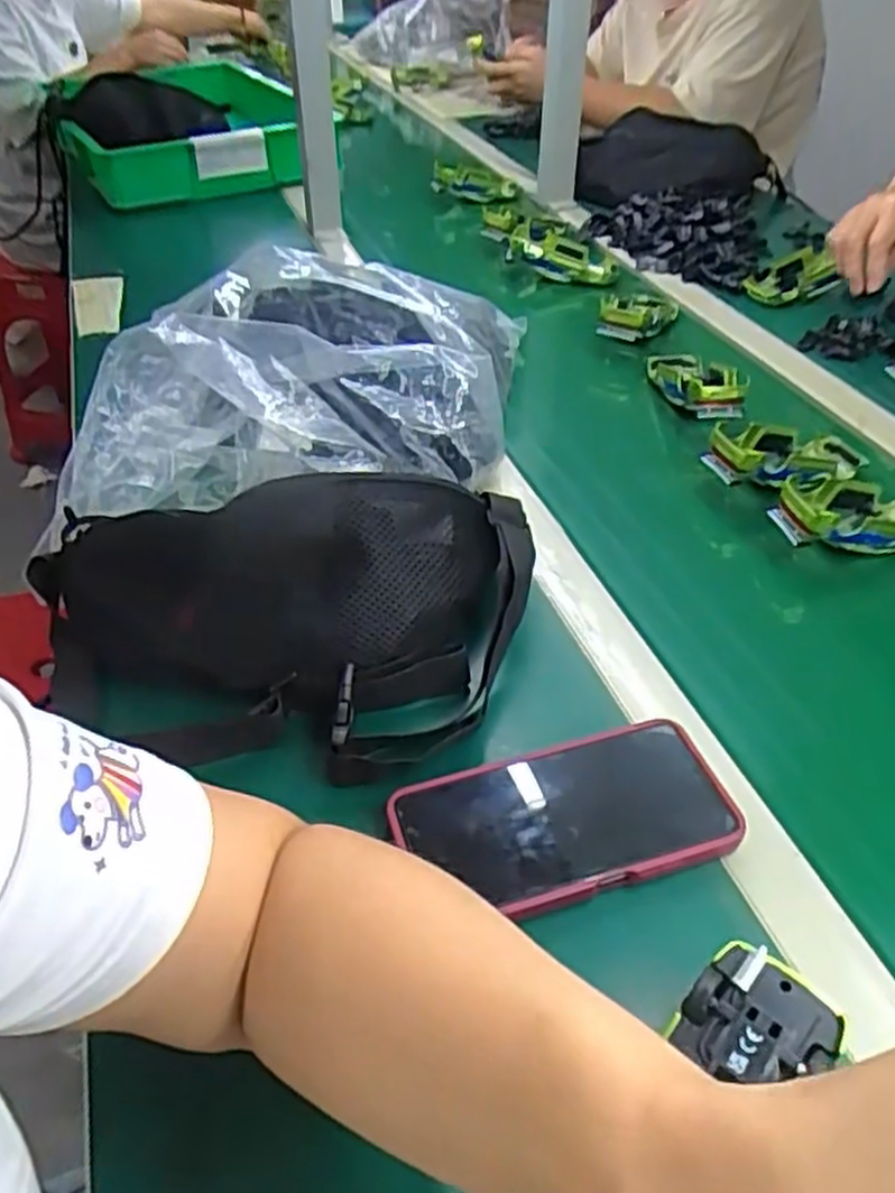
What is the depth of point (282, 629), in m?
0.45
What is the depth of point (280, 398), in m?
0.61
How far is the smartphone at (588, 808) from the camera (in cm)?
41.9
